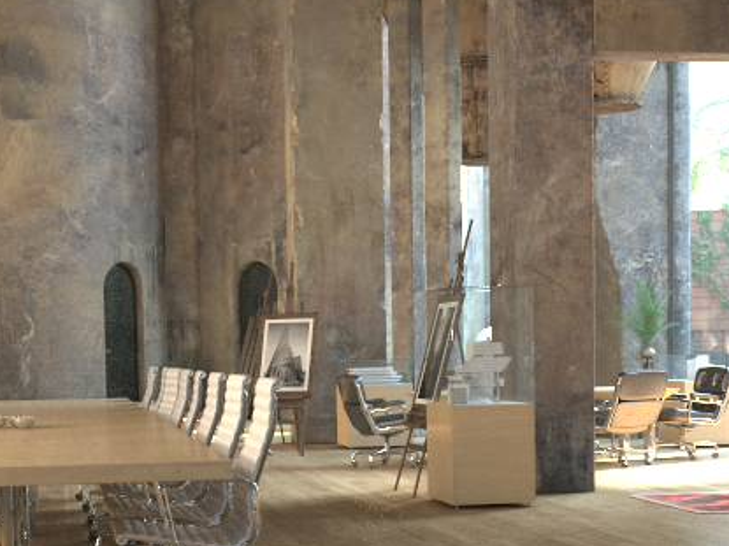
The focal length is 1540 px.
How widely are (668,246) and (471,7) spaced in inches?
164

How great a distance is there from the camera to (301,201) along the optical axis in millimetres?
18544

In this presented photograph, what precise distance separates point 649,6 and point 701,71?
118 feet

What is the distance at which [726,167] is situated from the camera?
37527mm

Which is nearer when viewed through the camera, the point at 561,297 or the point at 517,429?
the point at 517,429

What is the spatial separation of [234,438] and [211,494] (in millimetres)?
430

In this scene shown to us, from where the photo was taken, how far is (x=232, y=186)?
25870 millimetres

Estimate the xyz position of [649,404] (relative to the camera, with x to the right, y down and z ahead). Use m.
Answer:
(2.61, 1.22, 14.27)

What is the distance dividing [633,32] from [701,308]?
24383mm

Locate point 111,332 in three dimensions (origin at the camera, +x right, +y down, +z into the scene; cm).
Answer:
(-413, 98, 2513)

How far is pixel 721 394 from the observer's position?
49.9 ft

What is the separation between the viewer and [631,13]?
39.5 feet

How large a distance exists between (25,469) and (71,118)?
20202 mm

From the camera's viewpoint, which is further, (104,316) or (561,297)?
(104,316)

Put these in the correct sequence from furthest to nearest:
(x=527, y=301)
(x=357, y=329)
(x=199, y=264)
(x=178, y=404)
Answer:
(x=527, y=301)
(x=199, y=264)
(x=357, y=329)
(x=178, y=404)

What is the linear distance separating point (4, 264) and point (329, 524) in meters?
15.3

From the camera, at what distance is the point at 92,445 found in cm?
607

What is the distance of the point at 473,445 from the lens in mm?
10688

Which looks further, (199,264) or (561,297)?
(199,264)

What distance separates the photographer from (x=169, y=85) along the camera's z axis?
26.8m

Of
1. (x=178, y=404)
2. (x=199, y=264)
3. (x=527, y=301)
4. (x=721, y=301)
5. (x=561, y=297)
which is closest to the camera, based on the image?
(x=178, y=404)

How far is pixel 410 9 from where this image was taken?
1992 cm

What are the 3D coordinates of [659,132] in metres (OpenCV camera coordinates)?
(3.50, -1.64, 18.92)
